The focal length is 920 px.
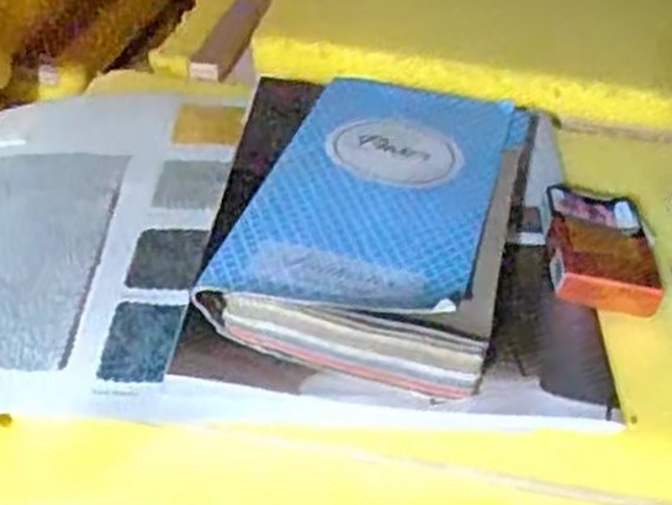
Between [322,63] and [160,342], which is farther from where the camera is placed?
[322,63]

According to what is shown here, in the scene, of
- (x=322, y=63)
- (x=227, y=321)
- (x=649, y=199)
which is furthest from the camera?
(x=322, y=63)

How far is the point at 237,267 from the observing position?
0.42 m

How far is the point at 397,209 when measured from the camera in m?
0.47

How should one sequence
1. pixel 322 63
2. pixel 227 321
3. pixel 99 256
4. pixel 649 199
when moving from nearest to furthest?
pixel 227 321, pixel 99 256, pixel 649 199, pixel 322 63

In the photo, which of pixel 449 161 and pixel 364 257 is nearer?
pixel 364 257

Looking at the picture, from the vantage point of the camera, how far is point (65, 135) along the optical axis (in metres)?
0.60

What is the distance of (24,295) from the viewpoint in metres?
0.46

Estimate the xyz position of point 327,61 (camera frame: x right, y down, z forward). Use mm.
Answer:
(-6, -140, 674)

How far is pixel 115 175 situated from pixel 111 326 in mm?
133

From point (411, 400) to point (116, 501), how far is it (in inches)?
8.39

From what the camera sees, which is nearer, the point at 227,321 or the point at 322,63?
the point at 227,321

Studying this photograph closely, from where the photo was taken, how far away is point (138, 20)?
3.317ft

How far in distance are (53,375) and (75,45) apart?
658 millimetres

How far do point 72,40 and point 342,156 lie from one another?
588 millimetres

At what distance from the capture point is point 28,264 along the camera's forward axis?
1.556 ft

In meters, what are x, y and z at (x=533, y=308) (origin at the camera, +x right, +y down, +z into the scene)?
(0.100, 0.028, 0.463)

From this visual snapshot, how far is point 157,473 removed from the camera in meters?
0.54

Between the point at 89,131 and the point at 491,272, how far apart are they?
29.3cm

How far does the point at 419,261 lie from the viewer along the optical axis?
17.06 inches

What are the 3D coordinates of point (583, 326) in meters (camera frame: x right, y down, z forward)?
(0.122, 0.037, 0.450)

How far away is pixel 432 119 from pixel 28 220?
0.24 metres

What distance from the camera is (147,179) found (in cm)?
54.7
